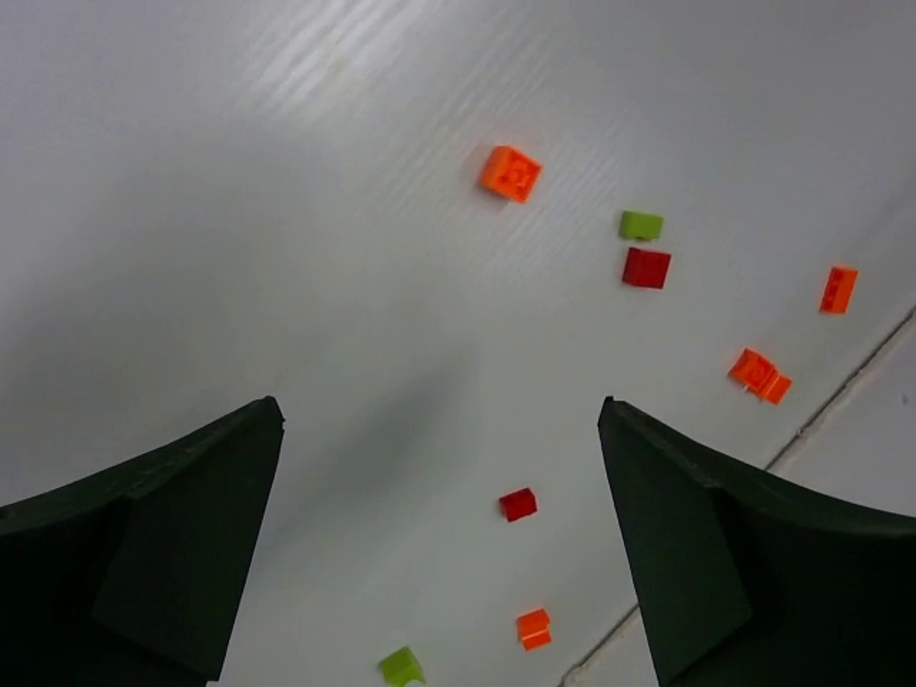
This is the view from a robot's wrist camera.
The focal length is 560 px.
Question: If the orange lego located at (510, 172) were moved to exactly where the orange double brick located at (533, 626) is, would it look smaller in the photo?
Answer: yes

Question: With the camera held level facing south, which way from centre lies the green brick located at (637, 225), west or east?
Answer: west

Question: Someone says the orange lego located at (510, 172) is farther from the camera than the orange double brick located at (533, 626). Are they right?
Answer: no

